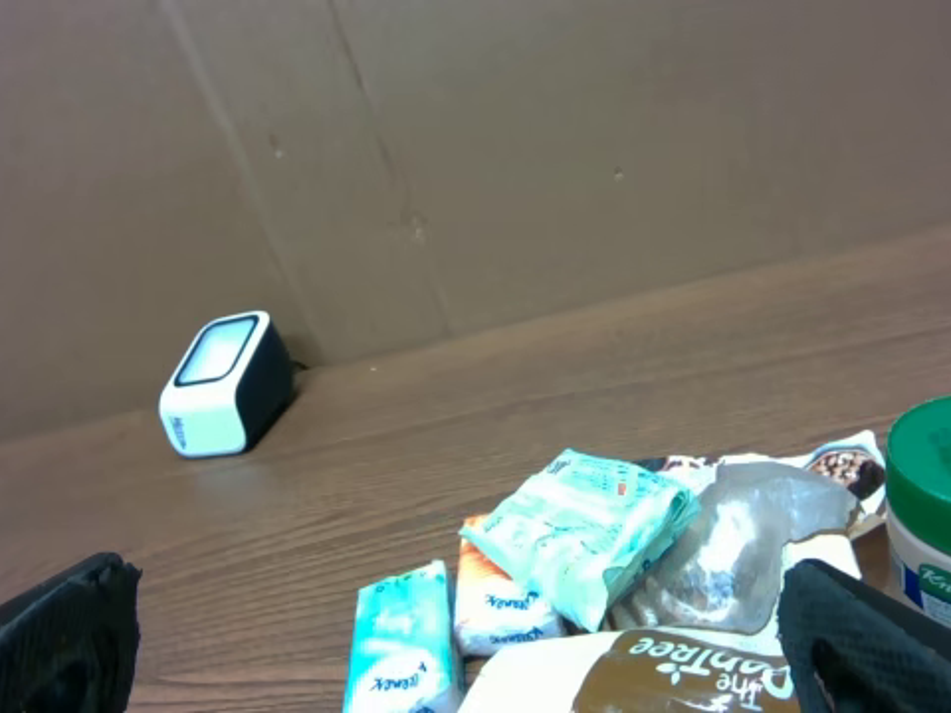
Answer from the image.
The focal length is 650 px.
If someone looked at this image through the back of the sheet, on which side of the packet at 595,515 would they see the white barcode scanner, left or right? right
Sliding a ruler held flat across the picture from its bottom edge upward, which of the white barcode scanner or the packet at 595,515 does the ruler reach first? the packet
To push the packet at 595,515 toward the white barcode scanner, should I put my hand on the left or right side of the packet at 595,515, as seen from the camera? right
